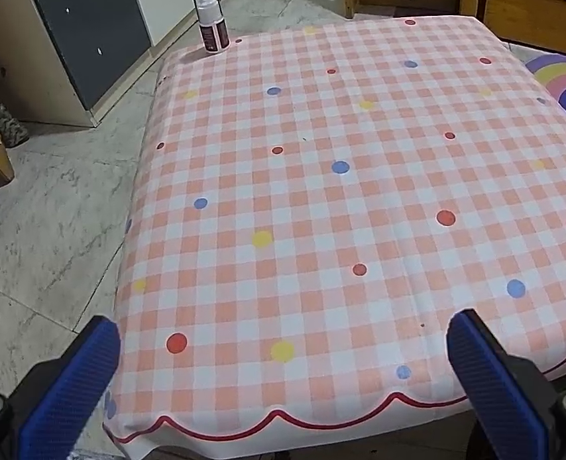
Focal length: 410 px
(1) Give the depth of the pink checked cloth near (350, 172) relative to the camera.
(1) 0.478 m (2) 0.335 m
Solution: (2) 0.335 m
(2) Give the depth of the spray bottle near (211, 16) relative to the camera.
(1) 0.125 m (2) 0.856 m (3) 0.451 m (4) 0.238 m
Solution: (3) 0.451 m
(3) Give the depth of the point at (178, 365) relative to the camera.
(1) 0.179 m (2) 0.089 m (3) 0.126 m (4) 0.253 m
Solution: (4) 0.253 m
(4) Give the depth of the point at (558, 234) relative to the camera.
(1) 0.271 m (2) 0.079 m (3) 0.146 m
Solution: (1) 0.271 m
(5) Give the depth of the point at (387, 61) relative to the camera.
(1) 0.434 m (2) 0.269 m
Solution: (1) 0.434 m
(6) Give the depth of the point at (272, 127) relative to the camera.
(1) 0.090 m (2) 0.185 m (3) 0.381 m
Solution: (3) 0.381 m
